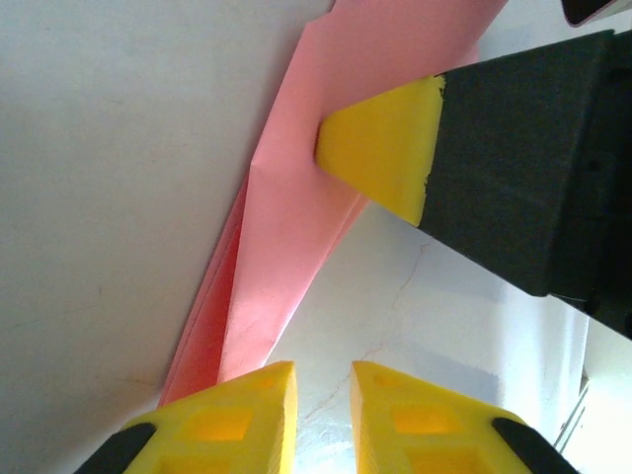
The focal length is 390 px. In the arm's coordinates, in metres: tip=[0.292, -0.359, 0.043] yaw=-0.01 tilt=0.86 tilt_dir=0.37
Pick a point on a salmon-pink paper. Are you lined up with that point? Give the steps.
Salmon-pink paper: at (287, 248)
Where the gripper would land if lowered straight down: (260, 351)
Offset right in the image ≈ 0.011 m
Offset up in the image ≈ 0.028 m
Image right, in the arm's axes = (cos(yaw), sin(yaw)) = (cos(-0.01), sin(-0.01)) = (1.000, -0.010)
Image up, in the arm's axes = (-sin(yaw), cos(yaw)) = (0.010, 1.000)
Move = offset right × image right + offset up × image up = 0.011 × (1.000, -0.010) + 0.028 × (0.010, 1.000) = (0.011, 0.028) m
Goal = tip + move = (0.292, -0.359) + (0.011, 0.028) = (0.303, -0.331) m
Length of the move = √(0.011² + 0.028²) = 0.030 m
Lined up (within 0.02 m)? 0.030 ≥ 0.02, so no
